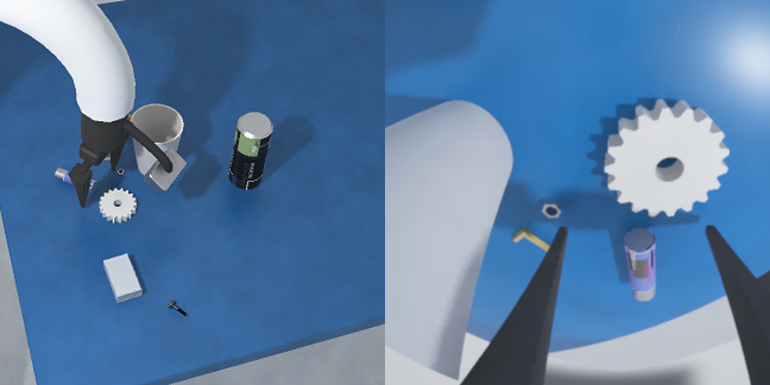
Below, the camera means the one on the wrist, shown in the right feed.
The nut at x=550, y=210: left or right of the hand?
left
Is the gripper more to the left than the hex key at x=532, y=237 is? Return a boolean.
false
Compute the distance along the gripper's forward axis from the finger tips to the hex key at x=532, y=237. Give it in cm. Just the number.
0.7
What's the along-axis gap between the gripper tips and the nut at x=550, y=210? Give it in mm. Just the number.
6
